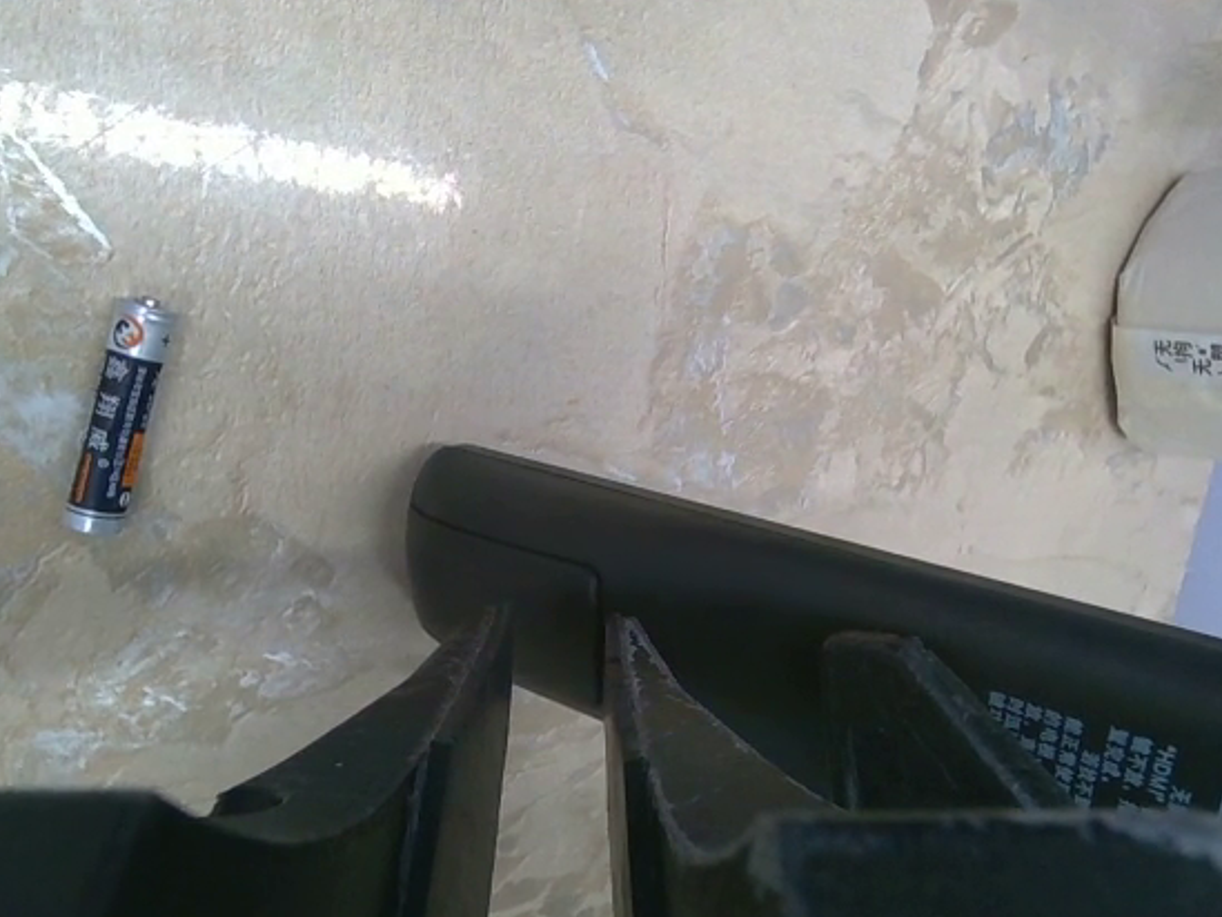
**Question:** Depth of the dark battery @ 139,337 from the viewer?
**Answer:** 15 centimetres or so.

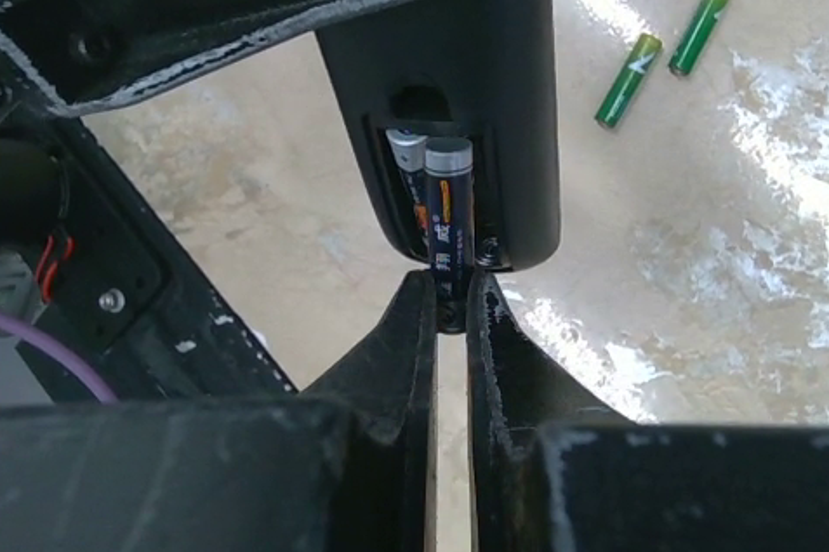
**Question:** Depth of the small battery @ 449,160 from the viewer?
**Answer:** 13 centimetres or so.

